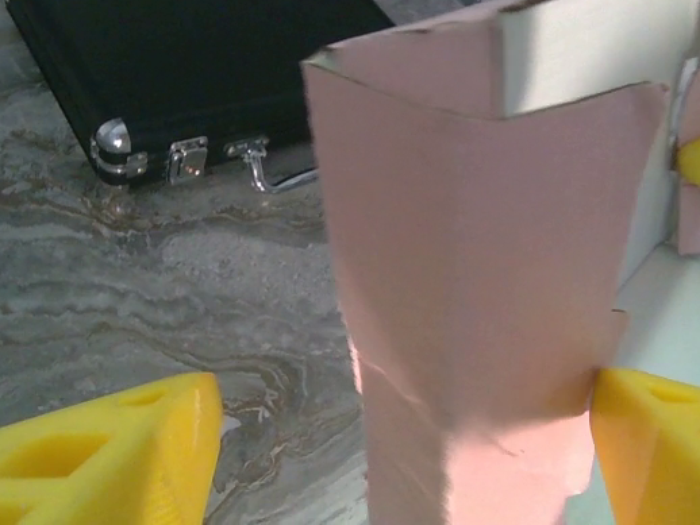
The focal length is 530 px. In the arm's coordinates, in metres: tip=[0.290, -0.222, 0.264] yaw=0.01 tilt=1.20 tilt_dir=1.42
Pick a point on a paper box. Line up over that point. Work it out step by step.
Paper box: at (477, 282)
Where the gripper would land: (403, 401)
Gap right in the image ≈ -0.003 m
Gap up in the image ≈ 0.003 m
Image right, in the arm's axes = (cos(yaw), sin(yaw)) = (cos(0.01), sin(0.01)) = (1.000, 0.010)
Image up, in the arm's axes = (-sin(yaw), cos(yaw)) = (-0.010, 1.000)
Move = gap right · image right + gap up · image up = -0.003 · (1.000, 0.010) + 0.003 · (-0.010, 1.000) = (-0.003, 0.003) m
New position = tip + move = (0.290, -0.222) + (-0.003, 0.003) = (0.287, -0.219) m
Length of the move = √((-0.003)² + 0.003²) = 0.004 m
Lined up already (within 0.02 m)? 0.004 < 0.02, so yes
